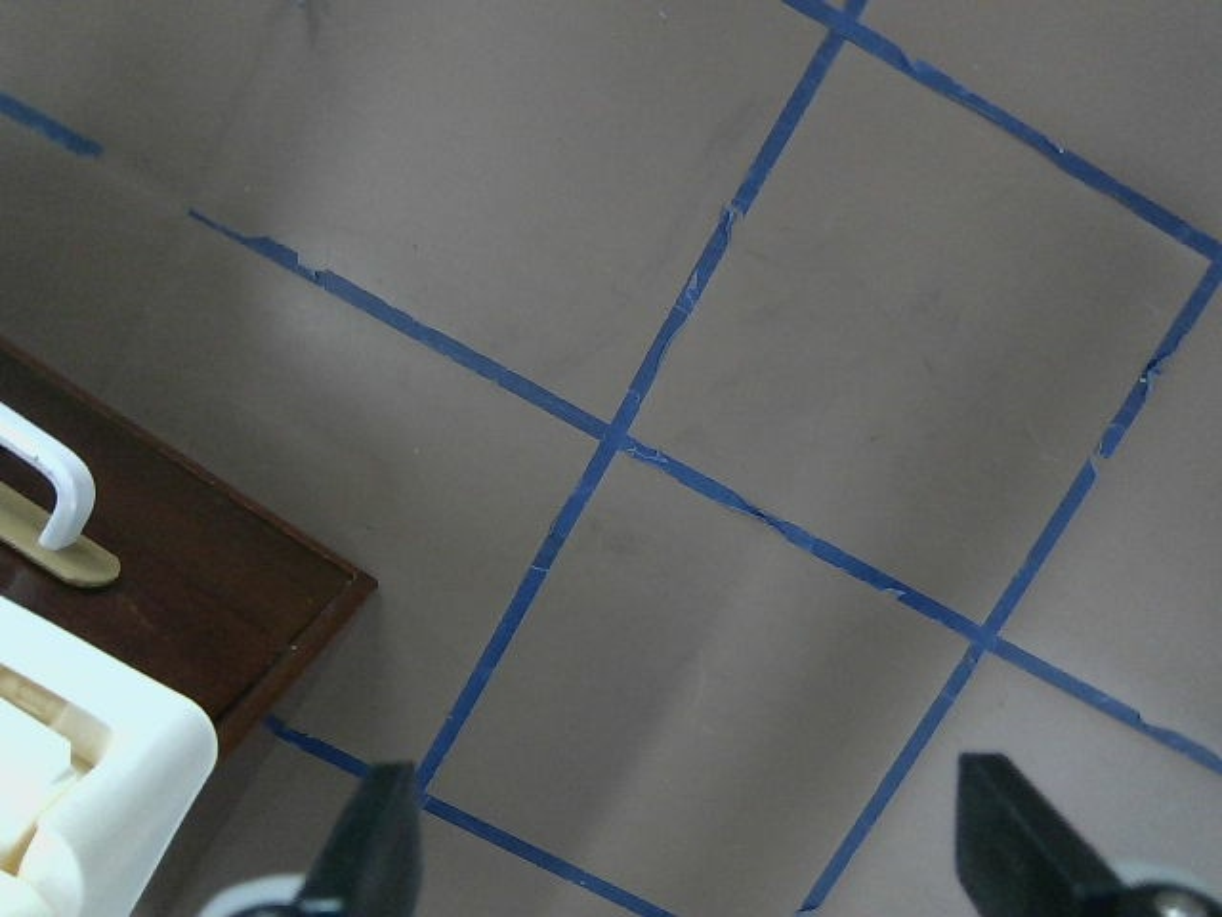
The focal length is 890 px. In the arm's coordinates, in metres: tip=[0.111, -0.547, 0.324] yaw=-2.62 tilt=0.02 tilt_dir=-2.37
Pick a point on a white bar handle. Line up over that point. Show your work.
White bar handle: pixel (27, 440)
Where the gripper would land: (633, 507)
Offset right in the image ≈ -0.220 m
Offset up in the image ≈ 0.055 m
Image right, in the arm's axes = (cos(yaw), sin(yaw)) = (cos(-2.62), sin(-2.62)) = (-0.867, -0.498)
Image up, in the arm's axes = (-sin(yaw), cos(yaw)) = (0.498, -0.867)
Move = offset right × image right + offset up × image up = -0.220 × (-0.867, -0.498) + 0.055 × (0.498, -0.867) = (0.218, 0.062) m
New position = tip + move = (0.111, -0.547) + (0.218, 0.062) = (0.329, -0.485) m
Distance to move = √(0.218² + 0.062²) = 0.227 m
Lined up before moving (within 0.02 m)? 0.227 ≥ 0.02, so no
